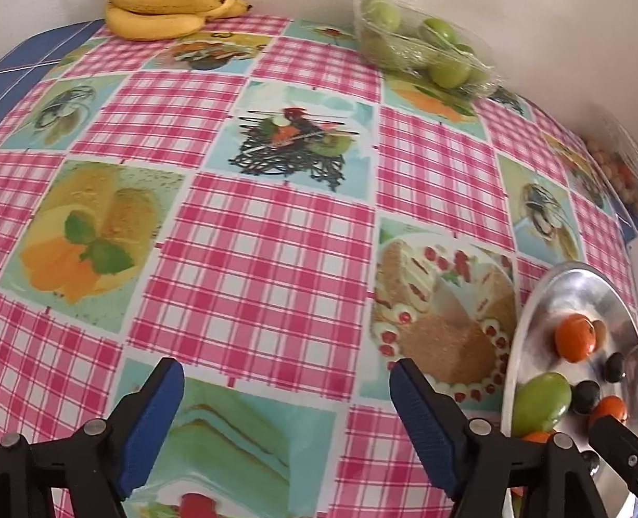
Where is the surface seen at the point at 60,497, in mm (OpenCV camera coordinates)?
(-135, 128, 91)

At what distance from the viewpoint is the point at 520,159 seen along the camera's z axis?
11.20 inches

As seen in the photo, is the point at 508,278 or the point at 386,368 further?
the point at 508,278

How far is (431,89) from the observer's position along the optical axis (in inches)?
12.26

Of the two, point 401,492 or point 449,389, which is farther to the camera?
point 449,389

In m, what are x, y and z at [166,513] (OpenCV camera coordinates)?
(-0.071, 0.124, 0.106)

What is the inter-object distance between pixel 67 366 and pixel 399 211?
0.757 ft

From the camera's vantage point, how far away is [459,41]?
0.332 metres

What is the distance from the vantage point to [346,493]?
0.129 m

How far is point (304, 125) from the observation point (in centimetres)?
24.1

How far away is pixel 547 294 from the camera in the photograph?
18.1 centimetres

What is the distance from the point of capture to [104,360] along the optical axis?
0.447ft

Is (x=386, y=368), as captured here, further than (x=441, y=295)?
No

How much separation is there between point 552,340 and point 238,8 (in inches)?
19.92

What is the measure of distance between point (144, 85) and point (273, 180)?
0.181 metres

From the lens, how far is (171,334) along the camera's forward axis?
151 mm

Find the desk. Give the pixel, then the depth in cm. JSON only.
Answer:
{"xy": [245, 254], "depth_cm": 18.0}

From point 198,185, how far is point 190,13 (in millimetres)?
270
